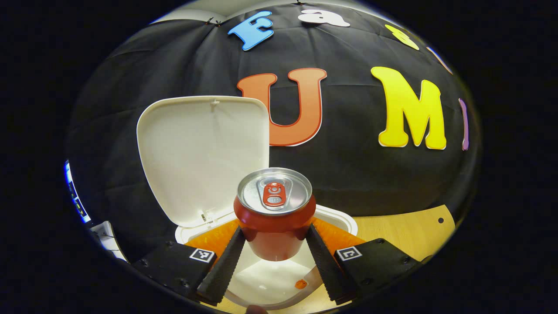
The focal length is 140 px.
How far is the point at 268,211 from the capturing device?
0.279 ft

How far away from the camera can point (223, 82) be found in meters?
0.440

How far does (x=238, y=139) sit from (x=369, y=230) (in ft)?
1.808

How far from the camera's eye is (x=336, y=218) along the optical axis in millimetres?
173

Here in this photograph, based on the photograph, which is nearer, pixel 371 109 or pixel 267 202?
pixel 267 202

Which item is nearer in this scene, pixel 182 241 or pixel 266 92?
pixel 182 241

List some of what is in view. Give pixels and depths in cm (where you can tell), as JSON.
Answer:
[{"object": "can", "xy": [274, 213], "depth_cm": 8.3}, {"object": "open bin", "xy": [270, 278]}]

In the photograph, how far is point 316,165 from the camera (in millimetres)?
421

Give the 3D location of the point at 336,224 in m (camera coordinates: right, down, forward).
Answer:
(0.085, 0.106, 0.172)

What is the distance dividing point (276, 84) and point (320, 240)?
1.536 feet

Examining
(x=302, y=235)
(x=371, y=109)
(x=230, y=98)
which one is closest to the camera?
(x=302, y=235)

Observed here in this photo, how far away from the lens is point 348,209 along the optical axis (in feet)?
1.452

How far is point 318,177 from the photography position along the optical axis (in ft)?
1.408

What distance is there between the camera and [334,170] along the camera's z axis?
40.6 centimetres

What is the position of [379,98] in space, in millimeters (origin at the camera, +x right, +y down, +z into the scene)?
(305, -212, 295)

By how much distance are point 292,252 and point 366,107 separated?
42.9 centimetres

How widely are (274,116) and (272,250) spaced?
1.333 feet

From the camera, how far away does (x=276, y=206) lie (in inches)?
3.50
